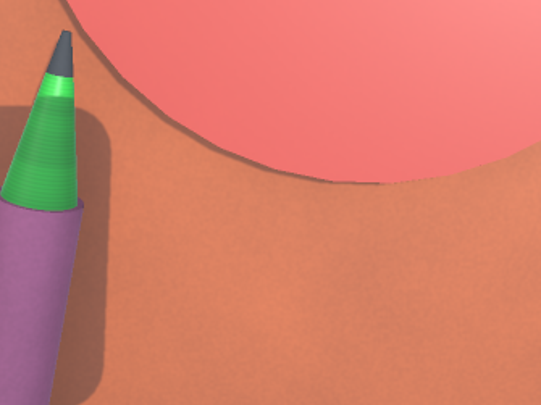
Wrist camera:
Is the surface at 527,73 out past 19 centimetres from the camera? Answer yes or no. no
how far apart the marker near 18,323 and the surface at 318,247
Roughly is fine. Write numbers in words. four centimetres
Give me the depth of the surface at 318,247. Roughly is fine. Write numbers in words. fourteen centimetres
The marker near 18,323 closer than 20 centimetres to the lens? Answer yes or no. yes
